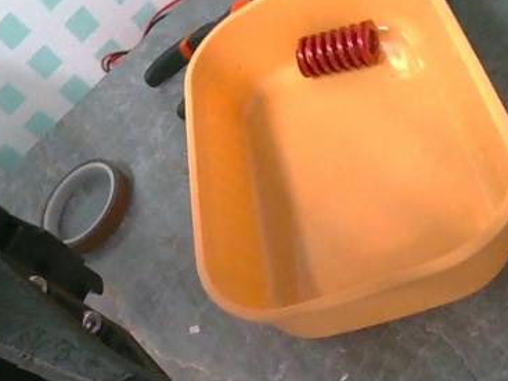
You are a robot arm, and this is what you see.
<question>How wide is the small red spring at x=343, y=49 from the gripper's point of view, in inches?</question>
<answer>1.1 inches.</answer>
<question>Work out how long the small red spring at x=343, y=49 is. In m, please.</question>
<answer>0.054 metres.</answer>
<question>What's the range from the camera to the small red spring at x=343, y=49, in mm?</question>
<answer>358 millimetres.</answer>
